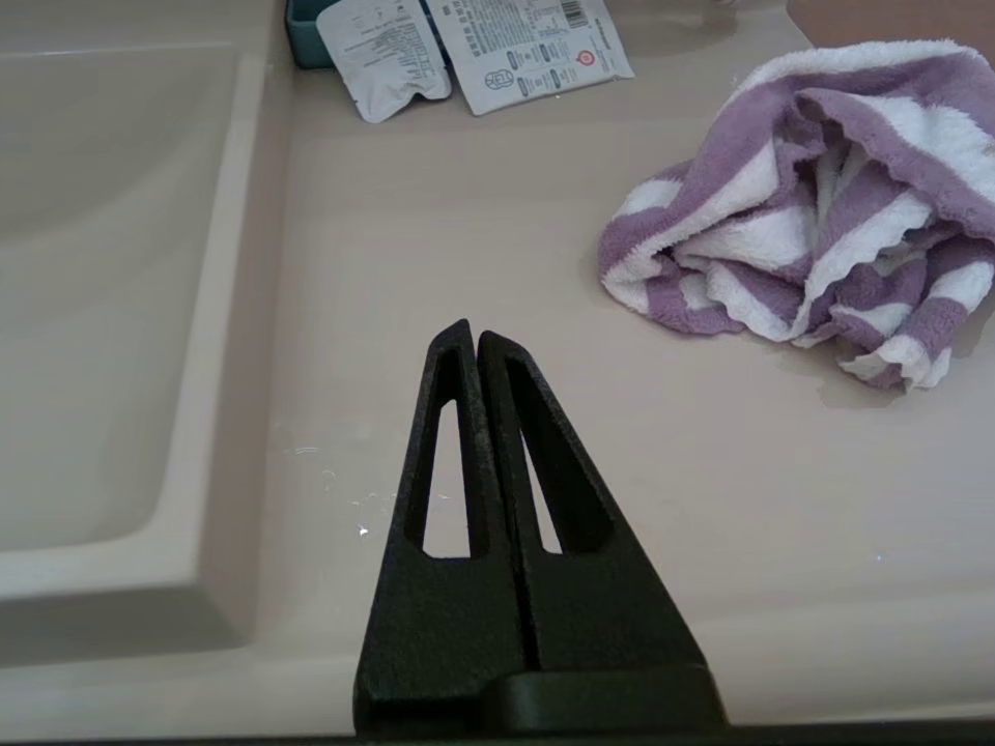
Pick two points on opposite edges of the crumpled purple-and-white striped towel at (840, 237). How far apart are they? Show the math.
True size ≈ 13.3 cm
Edge pixels: (812, 345), (893, 42)
Apparent size = √((893 - 812)² + (345 - 42)²) = 314 px
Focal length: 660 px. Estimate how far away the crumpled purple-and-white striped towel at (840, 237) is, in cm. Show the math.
Distance = focal length × true size / apparent size = 660 × 13.3 / 314 = 28.0 cm
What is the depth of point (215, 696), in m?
0.222
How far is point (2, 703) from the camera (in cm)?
22.4
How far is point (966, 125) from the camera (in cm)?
26.3
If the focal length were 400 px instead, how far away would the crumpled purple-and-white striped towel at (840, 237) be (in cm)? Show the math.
Distance = focal length × true size / apparent size = 400 × 13.3 / 314 = 16.9 cm
